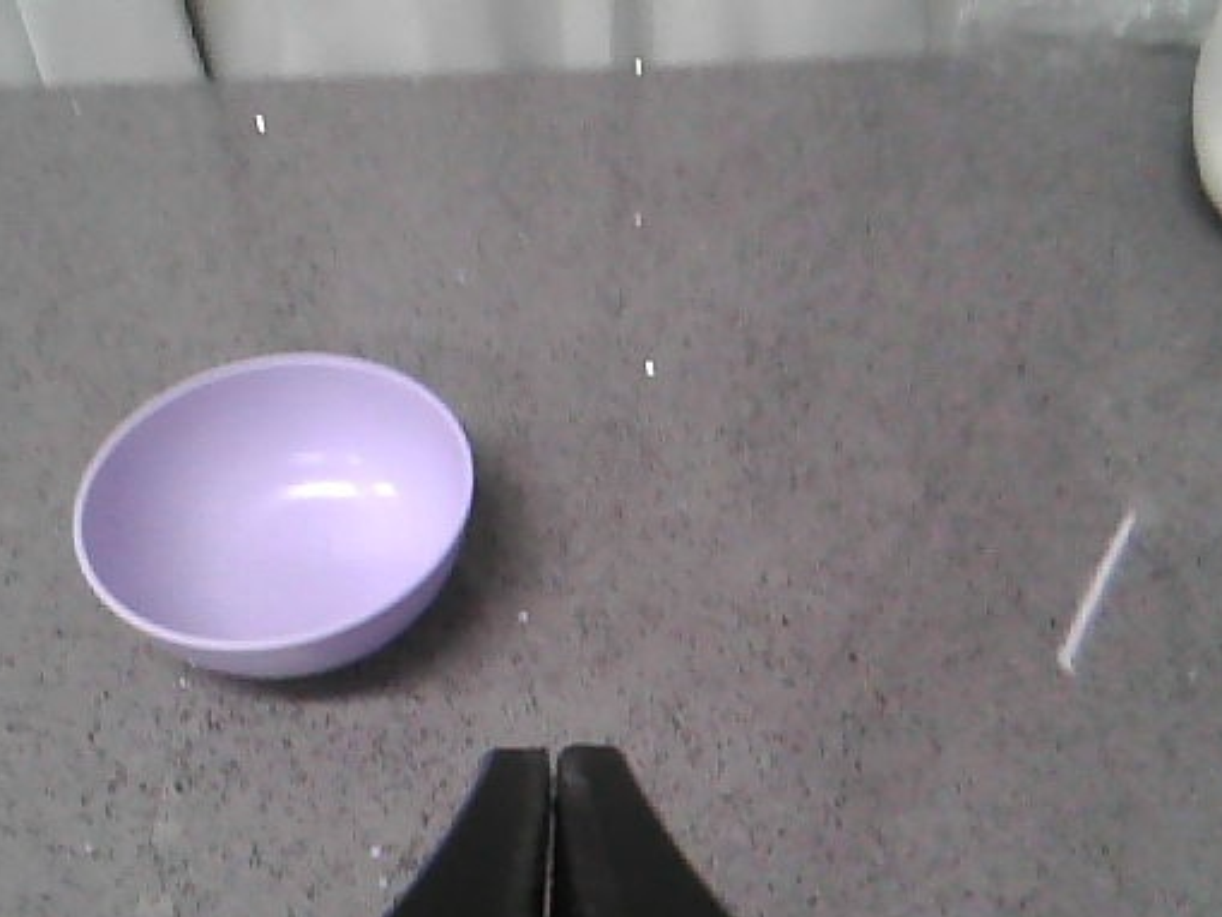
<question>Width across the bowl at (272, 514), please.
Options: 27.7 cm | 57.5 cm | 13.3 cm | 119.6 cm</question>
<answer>13.3 cm</answer>
